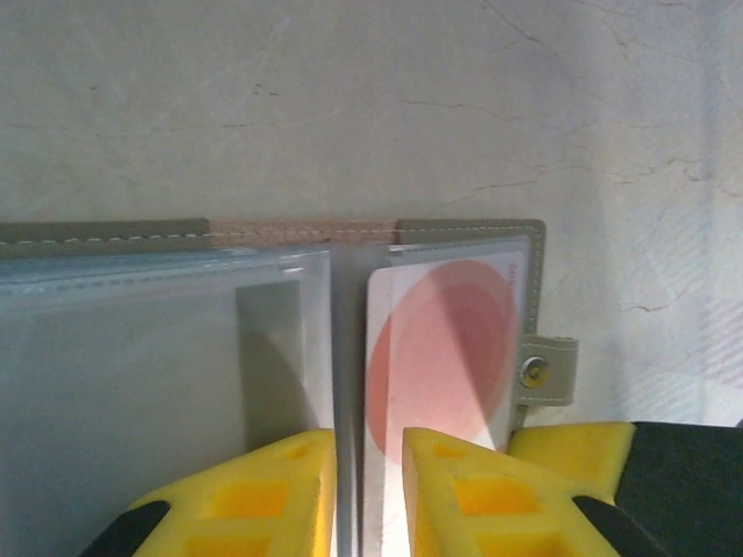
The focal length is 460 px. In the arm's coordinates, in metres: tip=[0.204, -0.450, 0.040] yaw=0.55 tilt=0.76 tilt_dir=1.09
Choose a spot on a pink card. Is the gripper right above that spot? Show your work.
Pink card: at (445, 318)
Going straight down, the gripper lands at: (354, 444)
Gap right in the picture ≈ 0.026 m
Gap up in the picture ≈ 0.024 m
Picture right, in the arm's axes = (cos(yaw), sin(yaw)) = (cos(0.55), sin(0.55)) = (0.853, 0.523)
Picture up, in the arm's axes = (-sin(yaw), cos(yaw)) = (-0.523, 0.853)
Move = gap right × picture right + gap up × picture up = 0.026 × (0.853, 0.523) + 0.024 × (-0.523, 0.853) = (0.010, 0.034) m
Target = tip + move = (0.204, -0.450) + (0.010, 0.034) = (0.214, -0.416) m
Length of the move = √(0.010² + 0.034²) = 0.035 m
Lined up (within 0.02 m)? 0.035 ≥ 0.02, so no
